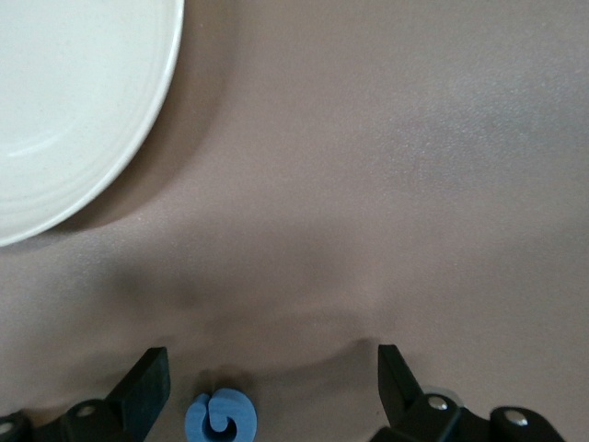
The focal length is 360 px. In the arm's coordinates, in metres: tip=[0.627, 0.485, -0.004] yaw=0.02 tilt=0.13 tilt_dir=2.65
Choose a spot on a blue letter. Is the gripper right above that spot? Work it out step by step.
Blue letter: pixel (220, 416)
Where the gripper would land: (273, 352)
Error right in the picture ≈ -0.023 m
Error up in the picture ≈ -0.027 m
Picture right, in the arm's axes = (cos(yaw), sin(yaw)) = (cos(0.02), sin(0.02)) = (1.000, 0.020)
Picture up, in the arm's axes = (-sin(yaw), cos(yaw)) = (-0.020, 1.000)
Move = error right × picture right + error up × picture up = -0.023 × (1.000, 0.020) + (-0.027) × (-0.020, 1.000) = (-0.022, -0.027) m
Target = tip + move = (0.627, 0.485) + (-0.022, -0.027) = (0.605, 0.458) m
Length of the move = √((-0.022)² + (-0.027)²) = 0.035 m
Lined up (within 0.02 m)? 0.035 ≥ 0.02, so no
